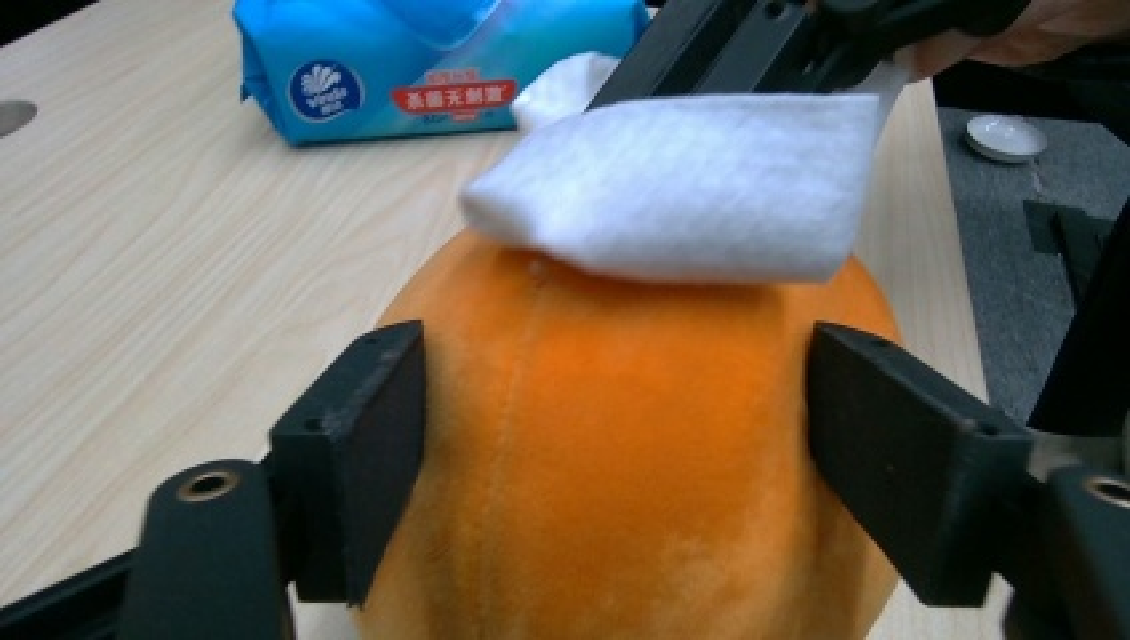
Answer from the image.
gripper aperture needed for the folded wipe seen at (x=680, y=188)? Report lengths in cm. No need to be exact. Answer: About 3 cm
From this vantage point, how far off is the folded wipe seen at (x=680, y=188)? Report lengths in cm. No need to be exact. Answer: About 8 cm
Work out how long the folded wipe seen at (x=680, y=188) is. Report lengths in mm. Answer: About 55 mm
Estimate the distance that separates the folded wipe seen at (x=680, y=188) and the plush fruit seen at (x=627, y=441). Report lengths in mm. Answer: About 34 mm
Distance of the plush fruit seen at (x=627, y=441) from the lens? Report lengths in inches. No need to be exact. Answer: About 3 in
